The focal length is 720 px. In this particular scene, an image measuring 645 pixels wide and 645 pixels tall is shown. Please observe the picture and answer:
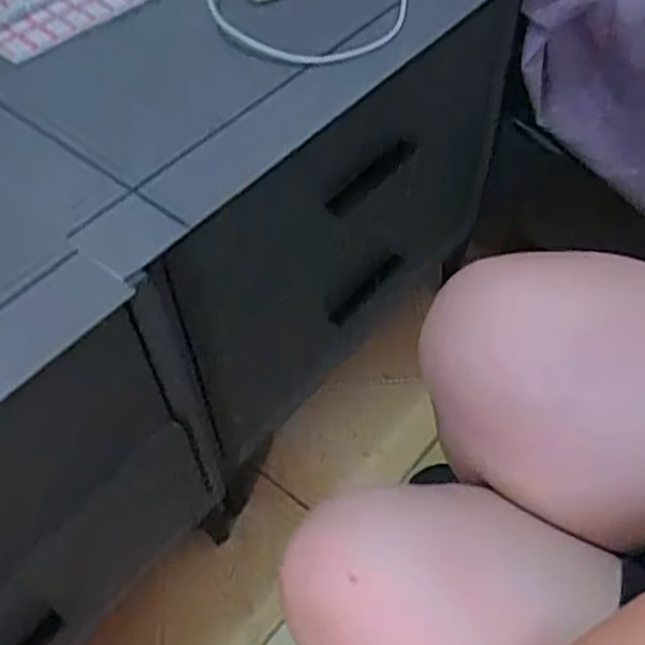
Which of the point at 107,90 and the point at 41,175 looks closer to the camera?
the point at 41,175

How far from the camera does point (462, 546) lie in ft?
1.199

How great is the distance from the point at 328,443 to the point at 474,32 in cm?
49.3

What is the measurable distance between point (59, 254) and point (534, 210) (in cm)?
51.2

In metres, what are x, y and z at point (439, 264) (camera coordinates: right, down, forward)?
(0.139, -0.067, 0.849)

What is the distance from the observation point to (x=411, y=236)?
2.562 ft

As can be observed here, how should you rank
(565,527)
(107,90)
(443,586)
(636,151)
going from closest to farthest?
(443,586)
(565,527)
(107,90)
(636,151)

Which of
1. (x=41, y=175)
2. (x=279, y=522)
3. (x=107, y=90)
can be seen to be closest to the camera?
(x=41, y=175)

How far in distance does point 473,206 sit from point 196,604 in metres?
0.530

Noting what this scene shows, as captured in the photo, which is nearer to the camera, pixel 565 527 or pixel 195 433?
pixel 565 527

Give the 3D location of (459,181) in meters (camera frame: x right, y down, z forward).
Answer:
(0.144, -0.145, 0.756)

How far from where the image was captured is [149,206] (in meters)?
0.495

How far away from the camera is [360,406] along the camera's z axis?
3.000 feet

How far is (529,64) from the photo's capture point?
726mm

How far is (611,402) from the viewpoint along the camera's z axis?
1.127 feet

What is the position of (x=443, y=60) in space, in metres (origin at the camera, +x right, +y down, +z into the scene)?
(0.107, -0.227, 0.643)

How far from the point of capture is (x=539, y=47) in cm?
71.2

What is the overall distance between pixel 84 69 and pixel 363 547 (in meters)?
0.437

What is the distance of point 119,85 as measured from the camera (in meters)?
0.602

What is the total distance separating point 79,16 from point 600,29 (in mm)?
467

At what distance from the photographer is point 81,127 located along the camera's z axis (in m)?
0.537

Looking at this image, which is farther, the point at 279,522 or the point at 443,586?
the point at 279,522

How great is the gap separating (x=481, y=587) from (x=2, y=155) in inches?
17.14
